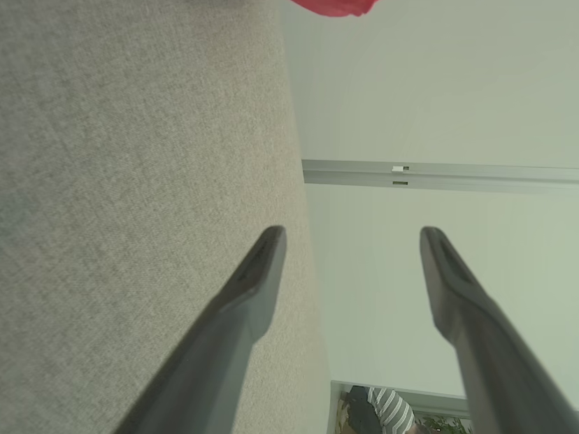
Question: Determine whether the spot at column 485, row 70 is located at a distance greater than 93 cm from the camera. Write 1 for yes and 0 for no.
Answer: 0

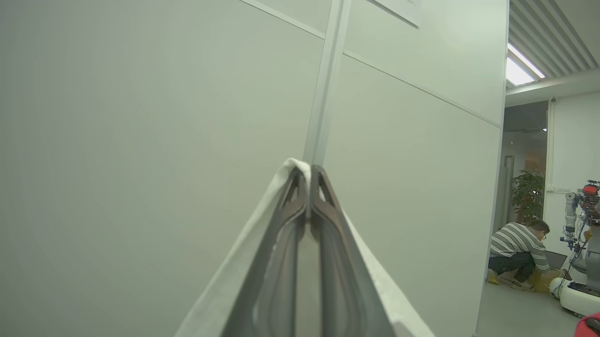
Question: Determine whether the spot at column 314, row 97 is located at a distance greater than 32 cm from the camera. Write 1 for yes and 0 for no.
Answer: 1

